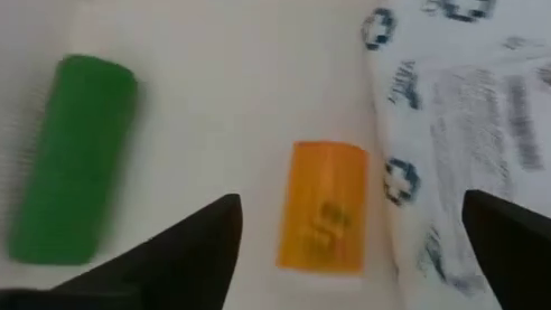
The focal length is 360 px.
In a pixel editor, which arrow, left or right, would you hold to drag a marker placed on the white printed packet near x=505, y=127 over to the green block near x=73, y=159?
Left
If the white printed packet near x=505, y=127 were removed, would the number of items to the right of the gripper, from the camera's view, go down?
Yes
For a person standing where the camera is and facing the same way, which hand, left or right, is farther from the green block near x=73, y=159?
Right
